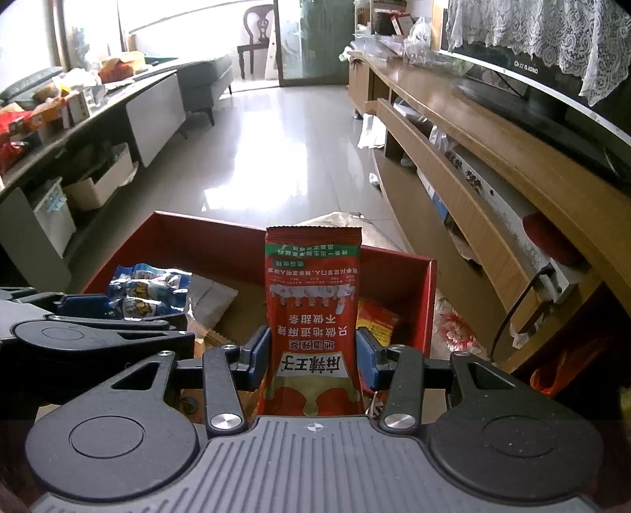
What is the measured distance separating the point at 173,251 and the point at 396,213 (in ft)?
1.560

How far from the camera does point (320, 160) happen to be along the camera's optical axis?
1073 millimetres

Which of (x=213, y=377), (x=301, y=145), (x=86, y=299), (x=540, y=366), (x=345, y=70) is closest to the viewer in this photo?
(x=213, y=377)

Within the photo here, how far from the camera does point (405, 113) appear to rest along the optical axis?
0.572 meters

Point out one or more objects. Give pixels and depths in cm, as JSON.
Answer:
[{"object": "pale packet", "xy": [211, 300], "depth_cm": 23.1}, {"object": "yellow-and-red packet", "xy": [375, 320], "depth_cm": 20.1}, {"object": "red sachet", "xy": [314, 316], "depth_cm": 13.6}]

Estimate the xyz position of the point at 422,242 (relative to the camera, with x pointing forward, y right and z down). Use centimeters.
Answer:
(55.1, 21.0, -4.6)

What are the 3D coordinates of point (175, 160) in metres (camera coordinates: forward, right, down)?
(1.147, -0.622, -0.468)

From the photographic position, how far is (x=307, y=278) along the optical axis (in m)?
0.142

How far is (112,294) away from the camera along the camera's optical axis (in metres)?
0.179

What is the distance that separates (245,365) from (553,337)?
0.325 meters

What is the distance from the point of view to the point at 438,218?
0.597m

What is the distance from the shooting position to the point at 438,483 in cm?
3.7

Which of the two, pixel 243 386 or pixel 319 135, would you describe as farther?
pixel 319 135

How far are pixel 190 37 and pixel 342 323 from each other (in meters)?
3.725

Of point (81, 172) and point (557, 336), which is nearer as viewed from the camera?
point (557, 336)

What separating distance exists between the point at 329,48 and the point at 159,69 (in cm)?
150.6

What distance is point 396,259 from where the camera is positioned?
0.212 meters

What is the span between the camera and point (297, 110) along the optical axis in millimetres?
1583
